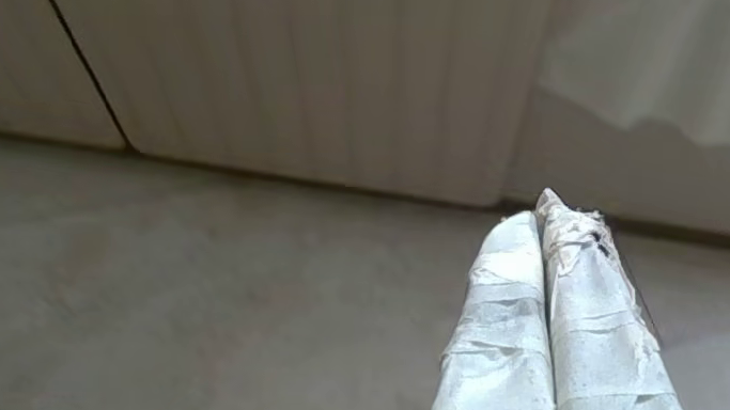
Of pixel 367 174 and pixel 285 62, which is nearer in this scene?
pixel 285 62

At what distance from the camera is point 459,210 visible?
85.2 centimetres

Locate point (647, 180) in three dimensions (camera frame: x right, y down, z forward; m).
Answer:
(0.306, -0.027, 0.713)

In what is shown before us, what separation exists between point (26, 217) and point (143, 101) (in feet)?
0.731

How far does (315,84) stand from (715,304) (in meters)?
0.534

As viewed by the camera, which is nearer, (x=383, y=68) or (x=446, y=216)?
(x=383, y=68)

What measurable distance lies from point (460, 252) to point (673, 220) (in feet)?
0.845

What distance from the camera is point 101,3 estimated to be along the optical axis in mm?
652

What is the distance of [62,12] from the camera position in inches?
26.54

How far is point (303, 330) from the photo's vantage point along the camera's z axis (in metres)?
0.775

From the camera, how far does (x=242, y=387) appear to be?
29.26 inches

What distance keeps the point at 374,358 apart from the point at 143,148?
0.357 metres

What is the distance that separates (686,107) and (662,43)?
0.271ft

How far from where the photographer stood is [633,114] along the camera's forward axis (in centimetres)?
61.7

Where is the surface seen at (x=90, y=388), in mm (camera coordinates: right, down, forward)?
(-278, 191, 749)

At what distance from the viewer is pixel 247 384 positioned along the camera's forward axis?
2.443 feet

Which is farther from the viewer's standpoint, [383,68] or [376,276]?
[376,276]

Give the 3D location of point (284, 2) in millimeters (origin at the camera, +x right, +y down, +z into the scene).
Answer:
(-62, -165, 602)

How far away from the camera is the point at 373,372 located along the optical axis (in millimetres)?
745

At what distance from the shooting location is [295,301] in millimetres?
794

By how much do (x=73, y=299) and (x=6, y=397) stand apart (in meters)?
0.117
